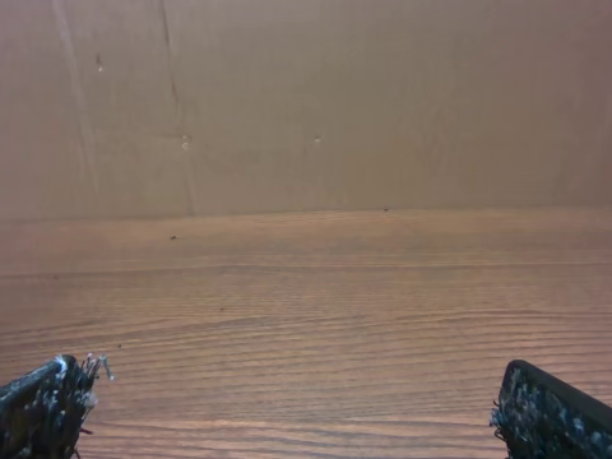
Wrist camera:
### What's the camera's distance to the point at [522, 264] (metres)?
~0.48 metres

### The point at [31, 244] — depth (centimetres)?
~58 centimetres

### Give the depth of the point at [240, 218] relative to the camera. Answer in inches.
~25 inches

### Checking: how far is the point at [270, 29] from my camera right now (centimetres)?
~53 centimetres

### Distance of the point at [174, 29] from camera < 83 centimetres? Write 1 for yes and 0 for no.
1

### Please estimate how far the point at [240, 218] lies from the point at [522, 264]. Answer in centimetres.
~38 centimetres

